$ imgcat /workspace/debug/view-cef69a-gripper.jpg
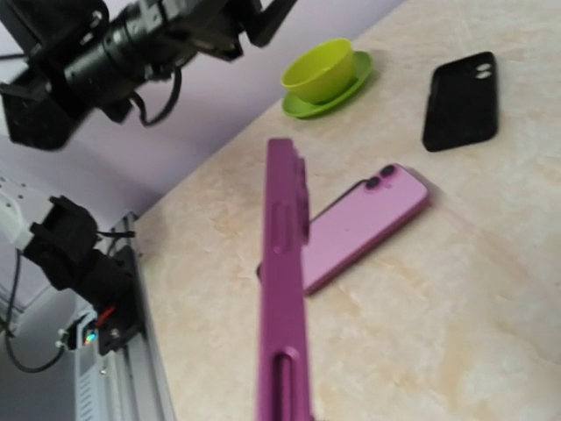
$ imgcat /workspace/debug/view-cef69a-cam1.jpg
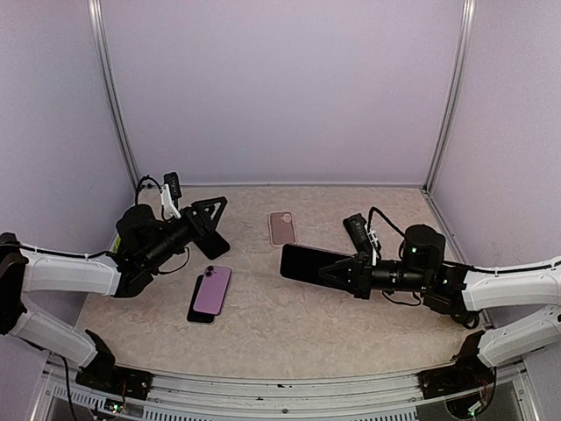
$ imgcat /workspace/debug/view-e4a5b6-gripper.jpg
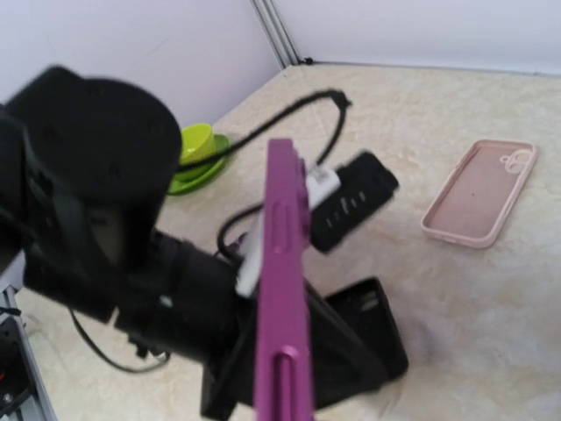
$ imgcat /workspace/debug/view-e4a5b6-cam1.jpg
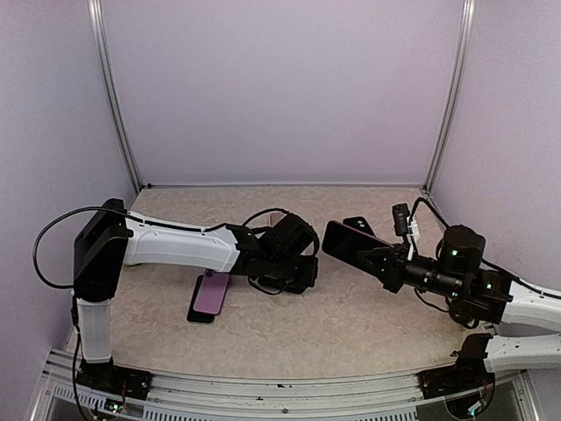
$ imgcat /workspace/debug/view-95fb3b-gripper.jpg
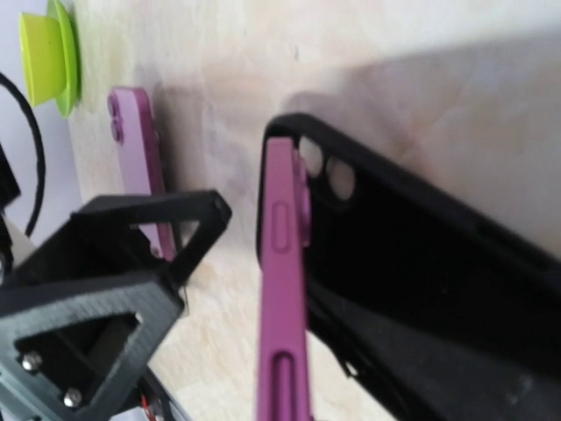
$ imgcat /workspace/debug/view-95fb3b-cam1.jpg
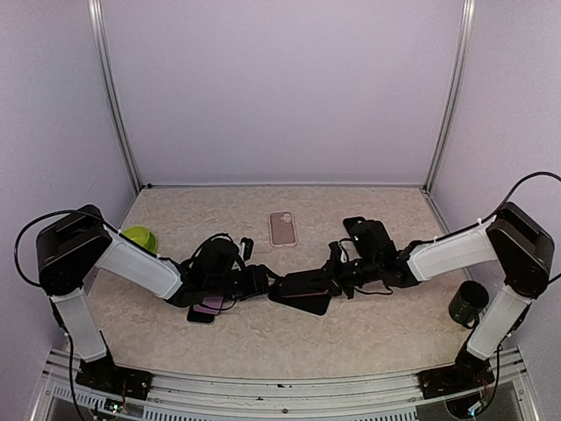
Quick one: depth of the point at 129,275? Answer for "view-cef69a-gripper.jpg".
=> approx. 58 centimeters
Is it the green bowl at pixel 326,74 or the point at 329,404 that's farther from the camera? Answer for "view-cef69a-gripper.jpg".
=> the green bowl at pixel 326,74
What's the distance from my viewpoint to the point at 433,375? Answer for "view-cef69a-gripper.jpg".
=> approx. 27 centimeters
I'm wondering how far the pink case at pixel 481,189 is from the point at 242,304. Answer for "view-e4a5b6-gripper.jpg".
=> approx. 32 centimeters
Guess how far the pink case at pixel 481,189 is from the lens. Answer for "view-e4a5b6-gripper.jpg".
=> approx. 43 centimeters
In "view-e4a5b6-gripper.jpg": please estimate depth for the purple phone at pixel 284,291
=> approx. 7 centimeters
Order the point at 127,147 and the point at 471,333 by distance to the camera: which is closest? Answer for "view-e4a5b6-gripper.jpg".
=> the point at 127,147
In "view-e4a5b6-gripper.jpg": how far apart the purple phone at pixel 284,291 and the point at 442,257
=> approx. 36 centimeters
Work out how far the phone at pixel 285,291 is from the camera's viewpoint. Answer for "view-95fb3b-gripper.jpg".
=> approx. 7 centimeters
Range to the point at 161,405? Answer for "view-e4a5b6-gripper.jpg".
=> approx. 40 centimeters
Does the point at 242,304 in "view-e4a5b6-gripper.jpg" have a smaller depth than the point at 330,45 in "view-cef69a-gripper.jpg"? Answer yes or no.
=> yes
